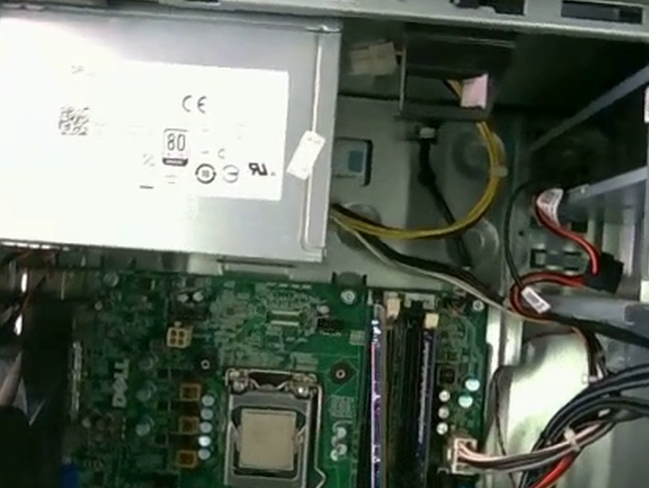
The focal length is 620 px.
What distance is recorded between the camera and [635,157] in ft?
0.74

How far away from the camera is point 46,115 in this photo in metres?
0.21

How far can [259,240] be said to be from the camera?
206 millimetres

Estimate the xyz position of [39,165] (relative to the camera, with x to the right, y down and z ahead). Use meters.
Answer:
(-0.093, -0.026, 0.207)

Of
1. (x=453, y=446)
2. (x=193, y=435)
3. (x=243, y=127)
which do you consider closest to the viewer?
(x=243, y=127)

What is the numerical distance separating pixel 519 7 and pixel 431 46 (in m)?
0.03

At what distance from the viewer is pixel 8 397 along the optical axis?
25.4 centimetres

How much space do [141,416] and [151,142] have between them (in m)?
0.19

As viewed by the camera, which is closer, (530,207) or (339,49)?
(339,49)

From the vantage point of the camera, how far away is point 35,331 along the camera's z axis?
27.6 centimetres

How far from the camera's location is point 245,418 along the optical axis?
33.7 centimetres

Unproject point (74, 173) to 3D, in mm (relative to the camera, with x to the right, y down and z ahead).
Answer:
(-82, -23, 207)

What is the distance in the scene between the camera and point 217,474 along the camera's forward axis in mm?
340

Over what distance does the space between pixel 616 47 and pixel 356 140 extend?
0.17 metres

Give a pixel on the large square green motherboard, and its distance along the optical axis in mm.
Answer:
[187, 364], 344 mm

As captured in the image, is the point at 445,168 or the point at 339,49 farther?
the point at 445,168

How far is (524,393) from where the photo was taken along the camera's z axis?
35.6 centimetres

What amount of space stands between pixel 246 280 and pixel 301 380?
63 millimetres
